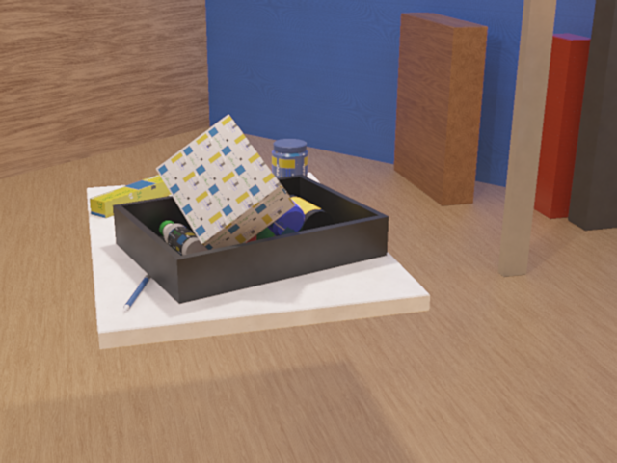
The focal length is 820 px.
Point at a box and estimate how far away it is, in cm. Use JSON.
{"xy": [224, 187], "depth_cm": 135.1}
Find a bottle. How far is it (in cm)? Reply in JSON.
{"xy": [180, 238], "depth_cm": 142.8}
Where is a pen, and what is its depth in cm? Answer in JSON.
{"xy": [137, 292], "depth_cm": 129.3}
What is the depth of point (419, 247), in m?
3.31
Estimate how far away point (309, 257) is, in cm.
138.1
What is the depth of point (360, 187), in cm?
405.8
